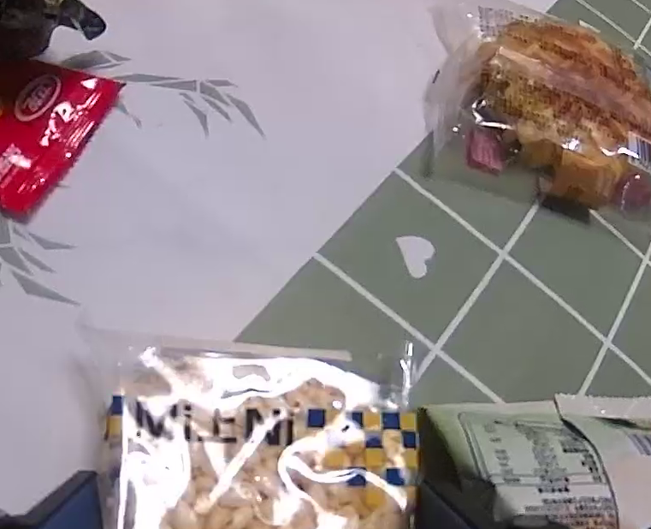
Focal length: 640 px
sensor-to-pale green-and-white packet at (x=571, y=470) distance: 15.6 cm
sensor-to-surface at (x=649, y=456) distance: 16.7 cm
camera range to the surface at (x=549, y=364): 20.5 cm
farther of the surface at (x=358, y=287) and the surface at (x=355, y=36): the surface at (x=355, y=36)
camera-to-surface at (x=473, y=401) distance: 19.3 cm
